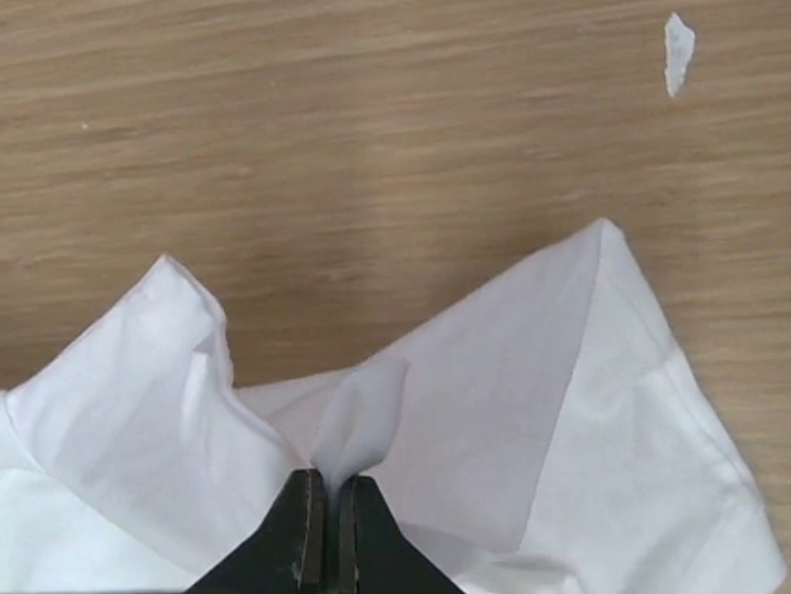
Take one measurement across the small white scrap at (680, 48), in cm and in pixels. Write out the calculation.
Physical size: about 2.6 cm
Edges: (680, 18), (680, 90)
Size in pixels = 90 - 18 = 72 px
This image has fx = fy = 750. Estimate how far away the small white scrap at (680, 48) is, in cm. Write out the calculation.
Distance from the camera = focal length * physical size / size in pixels = 750 * 2.6 / 72 = 27.1 cm
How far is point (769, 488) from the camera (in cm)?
27.0
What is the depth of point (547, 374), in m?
0.274
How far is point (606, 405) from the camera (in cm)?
27.6
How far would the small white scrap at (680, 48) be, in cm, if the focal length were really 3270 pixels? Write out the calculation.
Distance from the camera = focal length * physical size / size in pixels = 3270 * 2.6 / 72 = 118.1 cm
